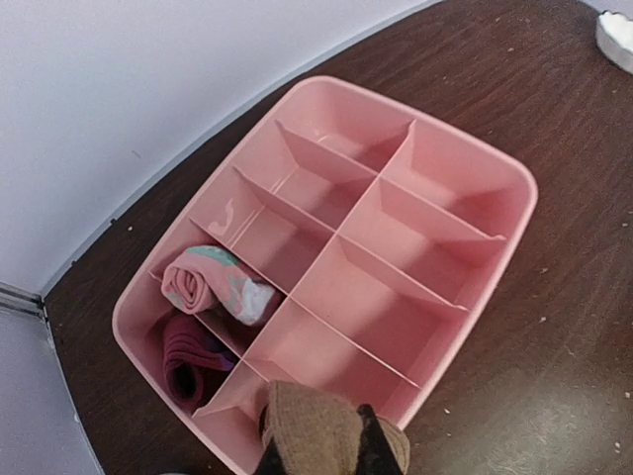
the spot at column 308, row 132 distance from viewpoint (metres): 0.332
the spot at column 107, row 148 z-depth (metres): 0.341
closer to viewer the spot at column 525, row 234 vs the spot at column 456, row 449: spot at column 456, row 449
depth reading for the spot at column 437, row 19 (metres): 0.422
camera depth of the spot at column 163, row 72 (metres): 0.321
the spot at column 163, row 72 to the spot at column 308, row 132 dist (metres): 0.190
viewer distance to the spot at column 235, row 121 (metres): 0.409
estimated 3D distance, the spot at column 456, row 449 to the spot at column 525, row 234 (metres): 0.212
